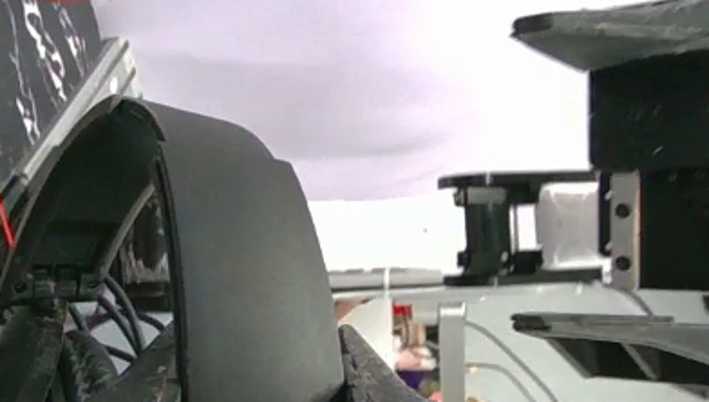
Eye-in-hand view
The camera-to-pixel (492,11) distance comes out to 28.8 inches.
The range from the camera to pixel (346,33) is 29.5 inches.
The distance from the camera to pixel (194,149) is 4.9 inches.
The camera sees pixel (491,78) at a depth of 30.5 inches.
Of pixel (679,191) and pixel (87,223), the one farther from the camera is pixel (679,191).
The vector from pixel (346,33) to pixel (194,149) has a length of 25.3 inches.
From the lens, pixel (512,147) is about 32.4 inches away.
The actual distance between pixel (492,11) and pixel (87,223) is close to 23.2 inches.
